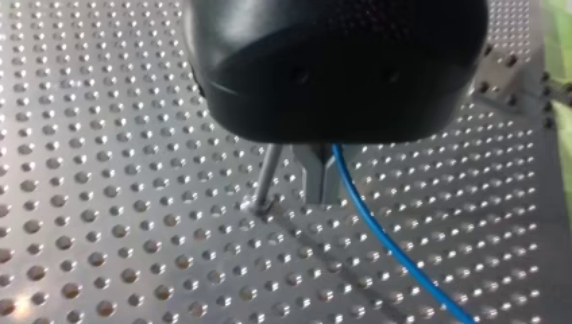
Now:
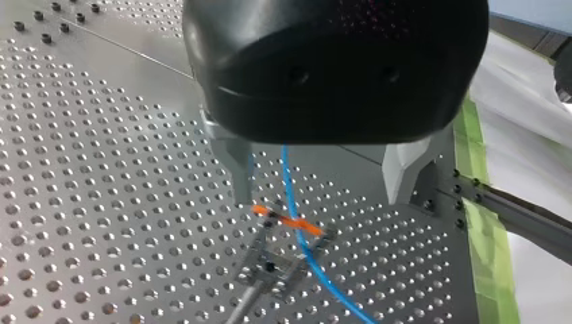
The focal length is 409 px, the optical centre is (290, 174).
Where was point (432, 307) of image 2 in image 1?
[510, 196]
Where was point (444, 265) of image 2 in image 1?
[527, 159]
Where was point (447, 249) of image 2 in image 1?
[531, 145]
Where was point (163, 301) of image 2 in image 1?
[208, 152]
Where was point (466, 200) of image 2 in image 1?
[556, 102]
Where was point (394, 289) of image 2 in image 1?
[465, 174]
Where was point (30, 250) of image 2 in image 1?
[79, 94]
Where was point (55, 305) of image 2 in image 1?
[101, 142]
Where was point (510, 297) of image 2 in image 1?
out of view
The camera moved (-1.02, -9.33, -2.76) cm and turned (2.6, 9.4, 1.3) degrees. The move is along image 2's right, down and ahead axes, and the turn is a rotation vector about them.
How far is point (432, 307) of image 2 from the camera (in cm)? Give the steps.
In image 1: (510, 196)
Lens distortion: small
With the camera's turn undone = (510, 196) rotated by (-2.6, -9.4, -1.3) degrees = (431, 209)
Parallax in y = 209 − 307 = -98 px
Pixels from centre = 209 − 174 = 35 px
Depth = (focal length × move down − pixels from centre × move ahead) / parallax = (409 × (-9.33) − 35 × (-2.76)) / (-98) = (-3815.97 − (-96.6)) / (-98) = -3719.37 / (-98) = 38.0 cm
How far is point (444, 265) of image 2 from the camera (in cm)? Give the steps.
In image 1: (527, 159)
Lens distortion: small
With the camera's turn undone = (527, 159) rotated by (-2.6, -9.4, -1.3) degrees = (444, 174)
Parallax in y = 174 − 265 = -91 px
Pixels from centre = 174 − 174 = 0 px
Depth = (focal length × move down − pixels from centre × move ahead) / parallax = (409 × (-9.33) − 0 × (-2.76)) / (-91) = (-3815.97 − 0) / (-91) = -3815.97 / (-91) = 41.9 cm
